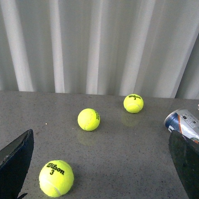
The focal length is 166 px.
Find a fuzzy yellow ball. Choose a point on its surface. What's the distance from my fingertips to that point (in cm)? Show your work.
Where the fingertips would meet: pixel (99, 136), depth ≈ 10.2 cm
Fuzzy yellow ball: pixel (56, 178), depth ≈ 30.1 cm
Ahead = object depth - fingertip depth = 30.1 - 10.2 = 19.9 cm
Right of the fingertips ≈ -6.1 cm
Down from the fingertips ≈ 11.9 cm
Straight-line distance = √(ahead² + right² + down²) = √(19.9² + (-6.1)² + 11.9²) = 24.0 cm
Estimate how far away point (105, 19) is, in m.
0.541
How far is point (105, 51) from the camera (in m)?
0.605
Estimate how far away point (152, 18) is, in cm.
54.4
